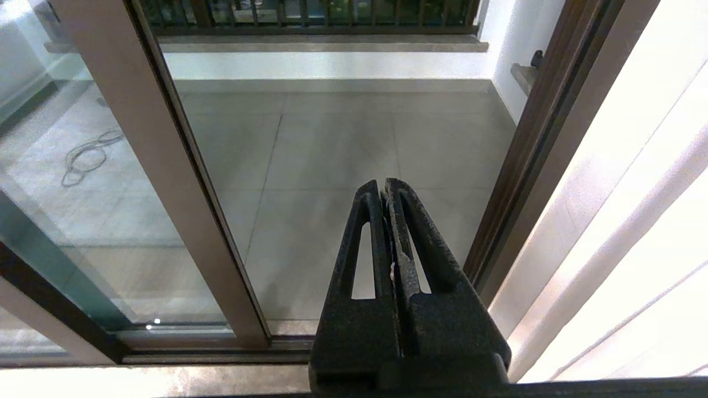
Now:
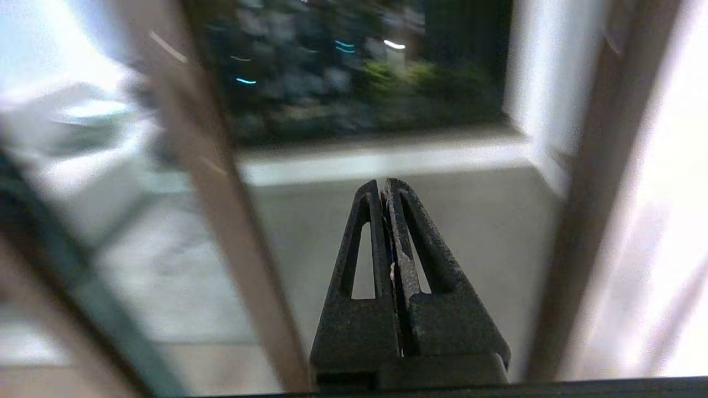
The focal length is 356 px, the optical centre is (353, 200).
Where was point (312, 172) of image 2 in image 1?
[254, 70]
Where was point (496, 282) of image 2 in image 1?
[443, 195]
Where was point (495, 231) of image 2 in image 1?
[446, 146]
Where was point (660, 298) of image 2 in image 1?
[647, 175]
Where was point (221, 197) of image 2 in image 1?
[108, 28]
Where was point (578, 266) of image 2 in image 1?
[554, 147]
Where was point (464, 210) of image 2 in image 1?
[416, 123]
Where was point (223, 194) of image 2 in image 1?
[110, 24]
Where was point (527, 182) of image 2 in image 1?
[482, 99]
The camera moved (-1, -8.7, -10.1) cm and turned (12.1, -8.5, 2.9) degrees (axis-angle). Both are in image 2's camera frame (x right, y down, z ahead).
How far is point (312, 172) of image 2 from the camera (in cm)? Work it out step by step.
Match in image 1: (254, 70)
Lens distortion: small
With the camera's turn undone = (254, 70) rotated by (-12.1, 8.5, -2.9) degrees = (309, 156)
Disparity in y = 156 - 172 = -16 px
Pixels from centre = 156 - 200 = -44 px
Depth = (focal length * move down - pixels from centre * move ahead) / disparity = (356 * (-8.7) - (-44) * (-10.1)) / (-16) = (-3097.2 - 444.4) / (-16) = -3541.6 / (-16) = 221.3 cm
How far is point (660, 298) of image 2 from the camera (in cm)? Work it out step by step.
Match in image 1: (647, 175)
Lens distortion: small
With the camera's turn undone = (647, 175) rotated by (-12.1, 8.5, -2.9) degrees = (750, 234)
Disparity in x = 750 - 660 = 90 px
Pixels from centre = 750 - 353 = 397 px
Depth = (focal length * move right - pixels from centre * move ahead) / disparity = (356 * (-1) - 397 * (-10.1)) / 90 = (-356 - (-4009.7)) / 90 = 3653.7 / 90 = 40.6 cm
